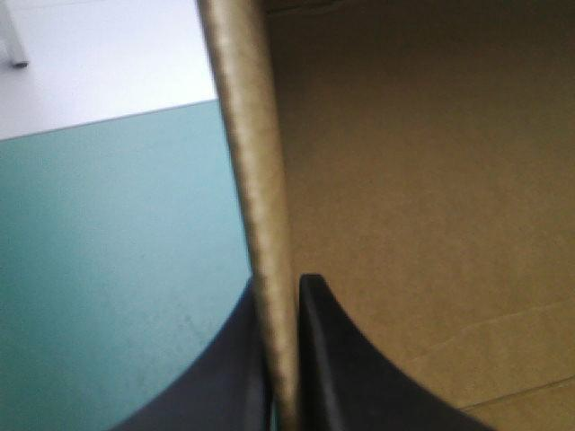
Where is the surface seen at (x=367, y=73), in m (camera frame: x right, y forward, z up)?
(0.031, 0.165, 0.045)

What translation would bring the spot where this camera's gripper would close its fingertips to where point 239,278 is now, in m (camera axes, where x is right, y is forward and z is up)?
(-0.042, 0.281, -0.046)

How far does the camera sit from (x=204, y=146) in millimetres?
491

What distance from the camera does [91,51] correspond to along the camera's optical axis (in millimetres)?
550

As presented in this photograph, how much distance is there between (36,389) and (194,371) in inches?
12.61

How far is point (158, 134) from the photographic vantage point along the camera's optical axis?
492 millimetres

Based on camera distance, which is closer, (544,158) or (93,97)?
(544,158)

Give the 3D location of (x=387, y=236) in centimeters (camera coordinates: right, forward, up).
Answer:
(4.1, 17.4, -1.7)

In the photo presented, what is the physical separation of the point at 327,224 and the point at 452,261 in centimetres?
5.3

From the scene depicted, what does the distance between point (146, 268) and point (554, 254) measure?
31.6 centimetres

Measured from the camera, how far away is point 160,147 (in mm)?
481

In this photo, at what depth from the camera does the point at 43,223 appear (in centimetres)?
40.6

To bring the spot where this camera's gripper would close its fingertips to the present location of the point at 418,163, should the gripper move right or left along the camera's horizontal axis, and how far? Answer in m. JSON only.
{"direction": "right", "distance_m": 0.050}

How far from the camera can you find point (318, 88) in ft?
0.541

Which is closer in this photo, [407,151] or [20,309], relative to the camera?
[407,151]

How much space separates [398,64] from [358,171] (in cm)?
4.2

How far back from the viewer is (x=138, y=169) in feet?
1.505

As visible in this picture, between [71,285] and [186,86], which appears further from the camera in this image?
[186,86]

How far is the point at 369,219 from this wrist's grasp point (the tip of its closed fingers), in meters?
0.065

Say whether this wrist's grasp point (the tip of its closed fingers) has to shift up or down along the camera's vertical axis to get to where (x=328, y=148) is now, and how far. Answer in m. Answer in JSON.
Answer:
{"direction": "up", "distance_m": 0.048}

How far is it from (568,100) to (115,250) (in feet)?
1.168

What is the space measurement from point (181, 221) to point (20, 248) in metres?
0.137

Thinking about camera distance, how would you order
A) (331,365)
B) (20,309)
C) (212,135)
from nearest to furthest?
(331,365) < (20,309) < (212,135)

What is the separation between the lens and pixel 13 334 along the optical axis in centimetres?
34.6

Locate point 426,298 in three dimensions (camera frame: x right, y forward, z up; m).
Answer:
(0.057, 0.180, -0.042)

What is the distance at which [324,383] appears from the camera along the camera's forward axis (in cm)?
7.1

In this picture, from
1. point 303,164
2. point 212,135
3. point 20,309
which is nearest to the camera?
point 303,164
